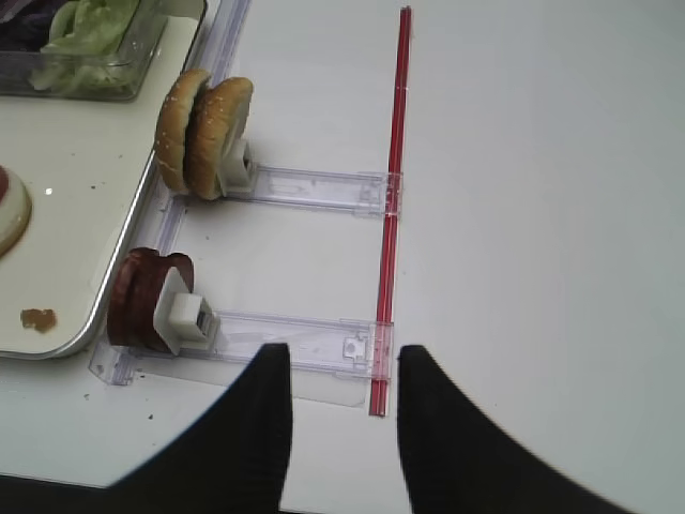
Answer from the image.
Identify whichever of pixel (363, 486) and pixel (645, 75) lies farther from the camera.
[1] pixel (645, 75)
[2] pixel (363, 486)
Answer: 1
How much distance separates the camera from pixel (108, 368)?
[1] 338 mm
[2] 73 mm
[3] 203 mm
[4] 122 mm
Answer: 1
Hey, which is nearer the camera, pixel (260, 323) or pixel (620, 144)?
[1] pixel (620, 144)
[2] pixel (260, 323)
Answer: 2
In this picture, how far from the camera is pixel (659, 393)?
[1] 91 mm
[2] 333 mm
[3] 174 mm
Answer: 2
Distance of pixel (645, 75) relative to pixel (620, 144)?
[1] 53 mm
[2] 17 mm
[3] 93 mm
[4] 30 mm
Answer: 3
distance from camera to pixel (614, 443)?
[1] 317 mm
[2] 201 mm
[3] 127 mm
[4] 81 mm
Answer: 1
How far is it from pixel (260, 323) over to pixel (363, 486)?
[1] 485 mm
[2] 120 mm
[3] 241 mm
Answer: 2
